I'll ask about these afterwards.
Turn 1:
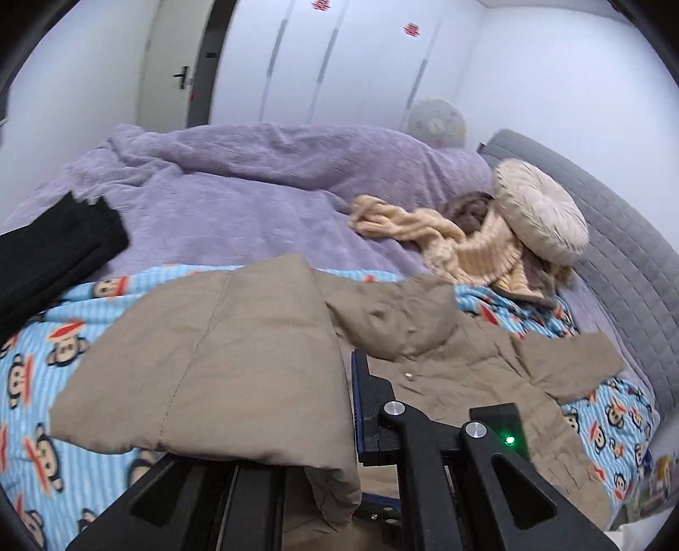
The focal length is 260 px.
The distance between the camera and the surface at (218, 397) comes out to 64 mm.
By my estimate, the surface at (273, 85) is 1404 mm from the camera.
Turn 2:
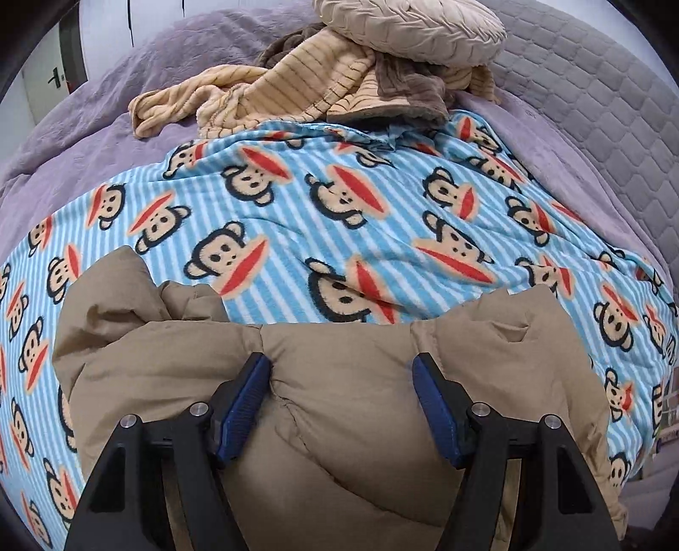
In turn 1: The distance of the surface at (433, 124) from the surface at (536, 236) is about 1499 mm.
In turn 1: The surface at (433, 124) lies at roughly 1552 mm from the camera.
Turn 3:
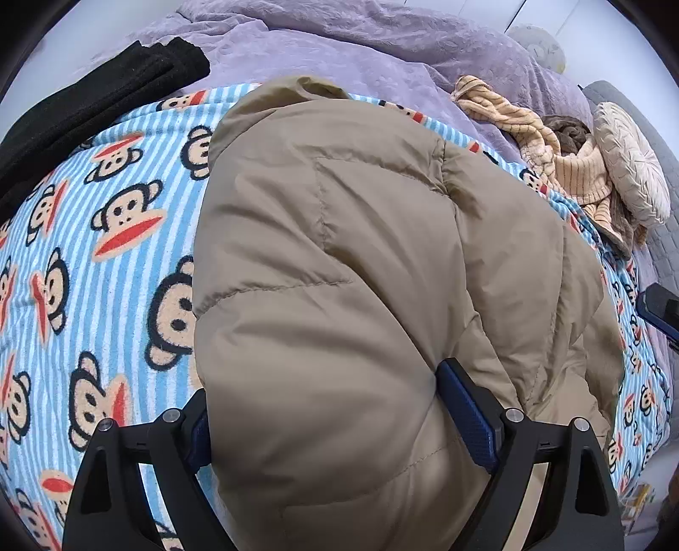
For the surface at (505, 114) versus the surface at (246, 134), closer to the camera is the surface at (246, 134).
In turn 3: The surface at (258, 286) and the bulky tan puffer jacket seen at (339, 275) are 28 mm apart.
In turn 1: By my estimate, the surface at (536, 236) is 522 mm from the camera.
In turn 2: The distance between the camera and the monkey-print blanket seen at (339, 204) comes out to 235 mm.
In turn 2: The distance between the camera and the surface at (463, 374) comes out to 117 mm.
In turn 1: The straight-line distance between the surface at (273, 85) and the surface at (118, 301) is 1889 mm.
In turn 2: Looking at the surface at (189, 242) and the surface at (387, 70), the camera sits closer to the surface at (189, 242).
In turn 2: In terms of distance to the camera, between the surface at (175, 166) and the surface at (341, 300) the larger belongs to the surface at (175, 166).
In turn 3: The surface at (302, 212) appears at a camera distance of 88 mm.
